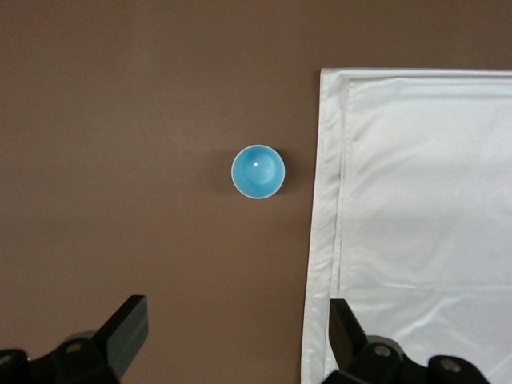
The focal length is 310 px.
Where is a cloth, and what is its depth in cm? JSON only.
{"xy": [411, 224], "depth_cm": 52.5}
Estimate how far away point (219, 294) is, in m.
0.556
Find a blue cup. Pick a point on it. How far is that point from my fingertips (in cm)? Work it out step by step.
Where the fingertips would meet: at (239, 312), depth ≈ 16.4 cm
Blue cup: at (258, 166), depth ≈ 52.3 cm
Ahead = object depth − fingertip depth = 52.3 − 16.4 = 35.9 cm
Right of the fingertips ≈ 1.1 cm
Down from the fingertips ≈ -11.2 cm
Total distance = √(ahead² + right² + down²) = √(35.9² + 1.1² + (-11.2)²) = 37.6 cm
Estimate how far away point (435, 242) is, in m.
0.527
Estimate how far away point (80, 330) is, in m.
0.572
